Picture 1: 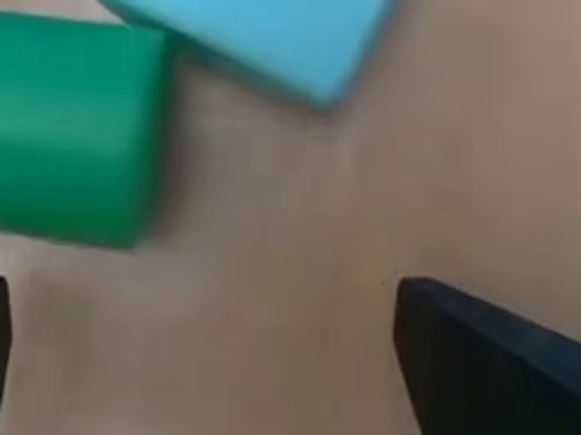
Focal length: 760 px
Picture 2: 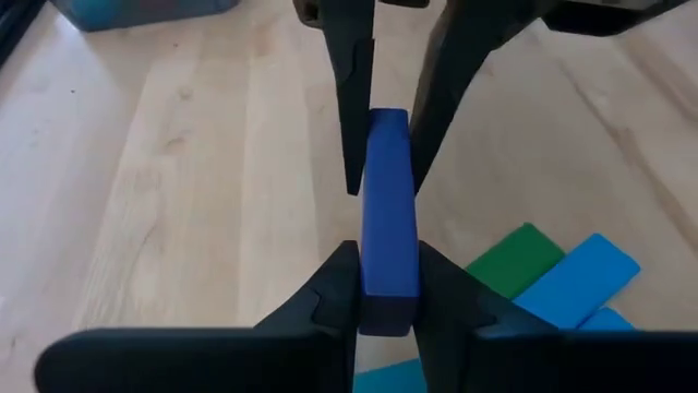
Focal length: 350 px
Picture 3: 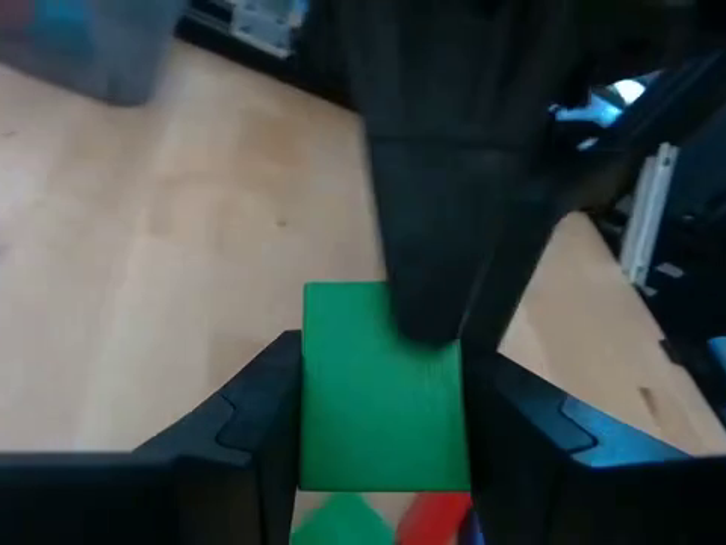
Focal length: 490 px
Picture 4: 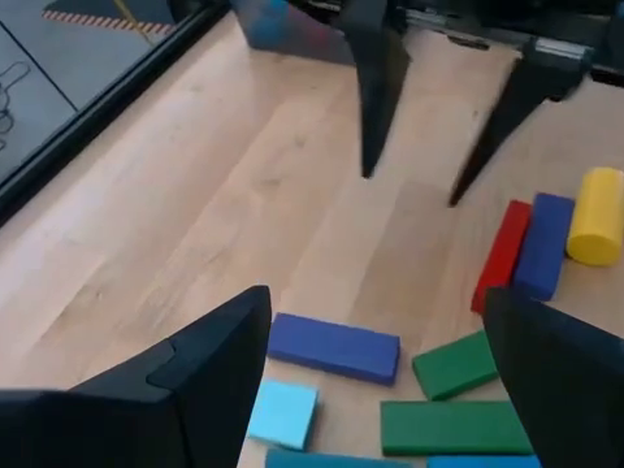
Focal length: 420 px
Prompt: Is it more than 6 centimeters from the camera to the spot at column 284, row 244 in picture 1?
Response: yes

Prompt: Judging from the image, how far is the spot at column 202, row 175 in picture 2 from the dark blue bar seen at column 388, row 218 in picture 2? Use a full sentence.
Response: Going straight from the spot at column 202, row 175 in picture 2 to the dark blue bar seen at column 388, row 218 in picture 2 covers 18.5 centimeters.

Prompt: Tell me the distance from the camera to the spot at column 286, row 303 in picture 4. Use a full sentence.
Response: The depth of the spot at column 286, row 303 in picture 4 is 27.3 centimeters.

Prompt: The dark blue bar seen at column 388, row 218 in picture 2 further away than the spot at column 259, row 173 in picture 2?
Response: no

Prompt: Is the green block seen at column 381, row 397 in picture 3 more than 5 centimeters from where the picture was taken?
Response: yes

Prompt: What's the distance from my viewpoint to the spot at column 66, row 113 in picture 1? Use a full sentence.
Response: The range from the camera to the spot at column 66, row 113 in picture 1 is 8.6 centimeters.

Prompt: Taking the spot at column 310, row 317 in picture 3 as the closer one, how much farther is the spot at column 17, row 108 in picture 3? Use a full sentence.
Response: Relative to the spot at column 310, row 317 in picture 3, the spot at column 17, row 108 in picture 3 is further back by 16.4 centimeters.

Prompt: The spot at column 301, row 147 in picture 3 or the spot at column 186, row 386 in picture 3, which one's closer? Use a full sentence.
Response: Of the spot at column 301, row 147 in picture 3 and the spot at column 186, row 386 in picture 3, the one nearer the lens is the spot at column 186, row 386 in picture 3.

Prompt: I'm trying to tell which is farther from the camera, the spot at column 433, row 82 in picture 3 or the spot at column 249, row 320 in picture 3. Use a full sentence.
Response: Looking at the spot at column 433, row 82 in picture 3 and the spot at column 249, row 320 in picture 3, the one further back is the spot at column 249, row 320 in picture 3.

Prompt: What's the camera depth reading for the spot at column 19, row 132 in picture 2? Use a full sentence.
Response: The camera sees the spot at column 19, row 132 in picture 2 at a depth of 28.9 centimeters.

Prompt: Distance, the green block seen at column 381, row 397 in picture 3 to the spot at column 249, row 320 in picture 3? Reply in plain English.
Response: Straight-line distance, the green block seen at column 381, row 397 in picture 3 to the spot at column 249, row 320 in picture 3: 16.9 centimeters.

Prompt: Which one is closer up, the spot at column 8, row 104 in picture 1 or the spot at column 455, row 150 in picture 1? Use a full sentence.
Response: The nearer to the camera, of the spot at column 8, row 104 in picture 1 and the spot at column 455, row 150 in picture 1, is the spot at column 8, row 104 in picture 1.

